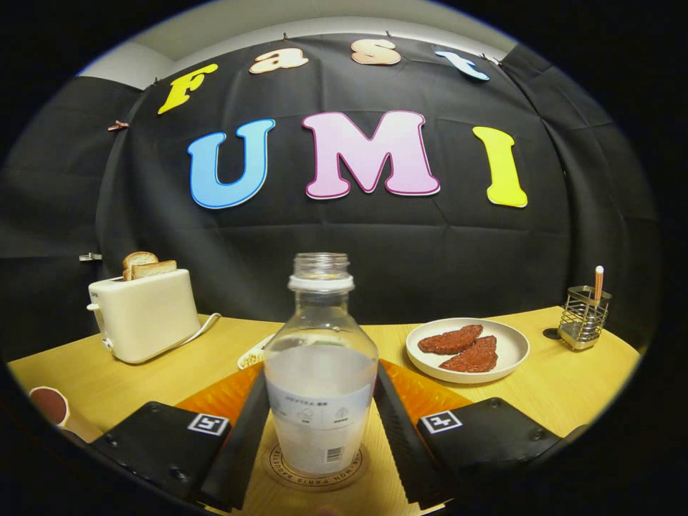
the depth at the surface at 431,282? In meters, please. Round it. 0.56 meters, roughly.
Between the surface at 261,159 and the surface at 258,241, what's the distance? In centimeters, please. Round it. Roughly 27 centimeters in a straight line.
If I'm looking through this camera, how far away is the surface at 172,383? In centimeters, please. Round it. Roughly 22 centimeters.
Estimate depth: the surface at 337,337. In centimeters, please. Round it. I'd estimate 11 centimeters.
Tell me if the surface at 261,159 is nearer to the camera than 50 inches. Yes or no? yes
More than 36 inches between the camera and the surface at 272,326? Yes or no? no
